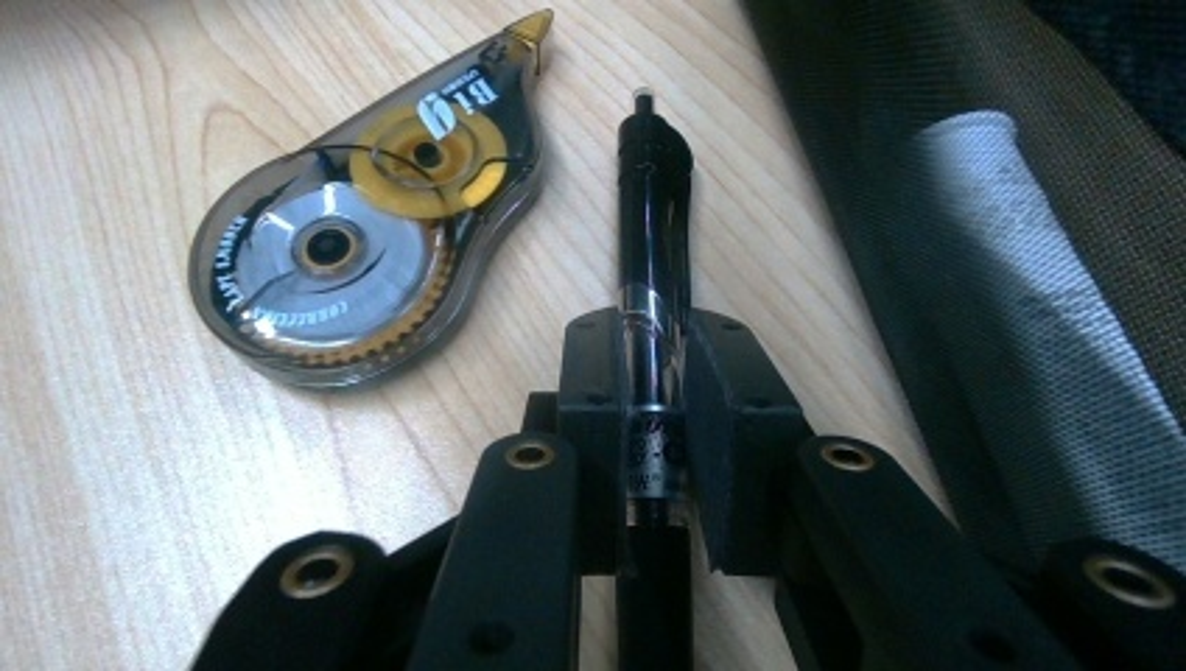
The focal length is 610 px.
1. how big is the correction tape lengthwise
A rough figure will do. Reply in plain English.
My estimate is 7 cm.
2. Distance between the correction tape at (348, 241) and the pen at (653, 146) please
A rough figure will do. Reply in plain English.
roughly 6 cm
